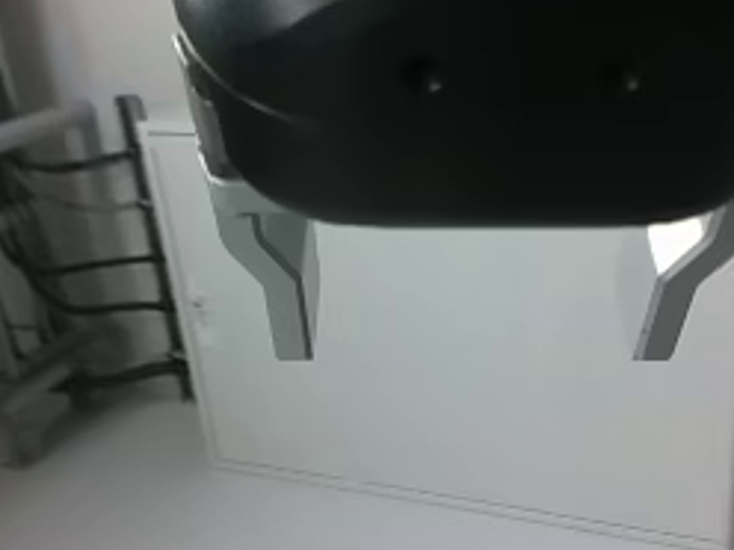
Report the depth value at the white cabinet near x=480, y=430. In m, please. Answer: 1.55 meters
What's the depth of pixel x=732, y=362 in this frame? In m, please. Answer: 1.32 meters
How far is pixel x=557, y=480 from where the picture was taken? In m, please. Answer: 1.53 meters
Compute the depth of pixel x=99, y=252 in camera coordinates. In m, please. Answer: 1.96 meters
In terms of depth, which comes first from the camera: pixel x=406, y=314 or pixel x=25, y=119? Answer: pixel x=406, y=314
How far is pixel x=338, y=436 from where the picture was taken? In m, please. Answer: 1.67 meters
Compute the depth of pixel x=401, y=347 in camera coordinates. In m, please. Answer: 1.54 meters
